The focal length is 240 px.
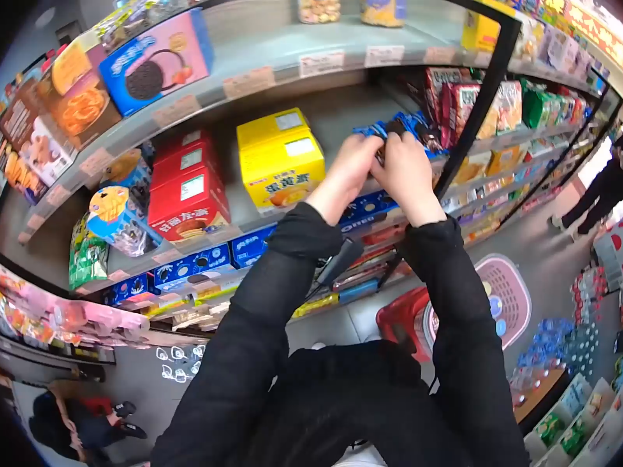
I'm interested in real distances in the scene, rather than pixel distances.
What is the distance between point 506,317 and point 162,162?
3.731ft

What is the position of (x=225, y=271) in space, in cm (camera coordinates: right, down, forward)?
(-17.8, 8.0, 47.2)

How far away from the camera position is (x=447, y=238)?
0.253 m

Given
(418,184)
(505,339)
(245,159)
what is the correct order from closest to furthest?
(418,184) < (245,159) < (505,339)

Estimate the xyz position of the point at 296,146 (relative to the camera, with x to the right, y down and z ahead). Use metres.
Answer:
(-0.022, -0.115, 0.304)

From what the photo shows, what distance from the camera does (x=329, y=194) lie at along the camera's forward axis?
27.1 cm

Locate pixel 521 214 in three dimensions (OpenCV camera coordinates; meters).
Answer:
(1.634, -0.143, 1.326)

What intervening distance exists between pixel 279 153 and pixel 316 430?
1.072 ft

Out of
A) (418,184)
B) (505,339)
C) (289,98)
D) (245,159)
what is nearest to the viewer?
(418,184)

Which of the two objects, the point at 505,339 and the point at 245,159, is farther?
the point at 505,339

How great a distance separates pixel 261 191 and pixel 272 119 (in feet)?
0.408

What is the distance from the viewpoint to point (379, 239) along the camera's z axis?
633 millimetres

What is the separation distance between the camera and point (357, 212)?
1.611 ft

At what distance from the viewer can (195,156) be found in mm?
327

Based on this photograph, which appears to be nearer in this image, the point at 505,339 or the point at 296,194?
the point at 296,194

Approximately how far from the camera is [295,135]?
12.44 inches

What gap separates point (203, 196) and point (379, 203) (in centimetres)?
35.3

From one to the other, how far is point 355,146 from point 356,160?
0.023m

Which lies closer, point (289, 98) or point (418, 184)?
point (418, 184)

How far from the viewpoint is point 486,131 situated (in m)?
0.338

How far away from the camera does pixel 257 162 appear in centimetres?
30.1

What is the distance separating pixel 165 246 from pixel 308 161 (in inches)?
11.46

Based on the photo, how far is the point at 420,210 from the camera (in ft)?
0.887
